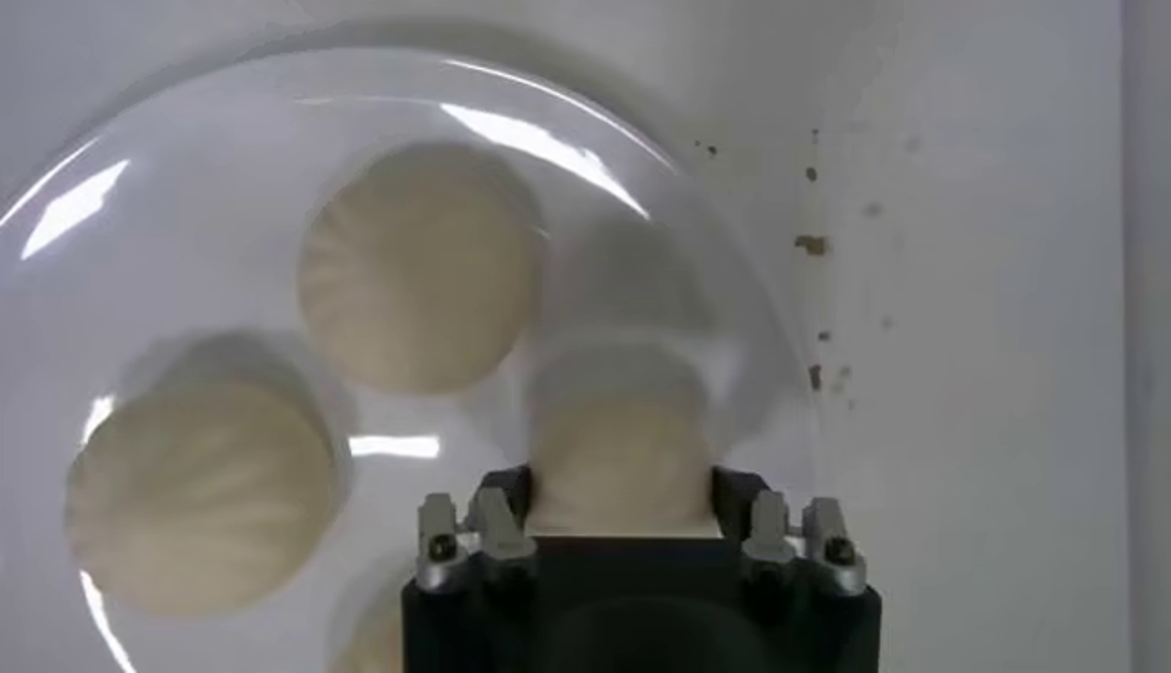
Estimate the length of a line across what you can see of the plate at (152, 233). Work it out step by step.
Physical size ≈ 19.0 cm
Edge pixels: (397, 49), (406, 569)
Size in the image = √((406 - 397)² + (569 - 49)²) = 520 px
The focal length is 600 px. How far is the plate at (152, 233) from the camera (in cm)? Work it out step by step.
Distance = focal length × physical size / size in the image = 600 × 19.0 / 520 = 21.9 cm
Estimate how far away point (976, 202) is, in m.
0.26
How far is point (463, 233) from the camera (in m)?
0.21
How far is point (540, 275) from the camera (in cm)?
23.0
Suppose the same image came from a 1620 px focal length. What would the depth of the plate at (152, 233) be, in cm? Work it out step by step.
Distance = focal length × physical size / size in the image = 1620 × 19.0 / 520 = 59.2 cm
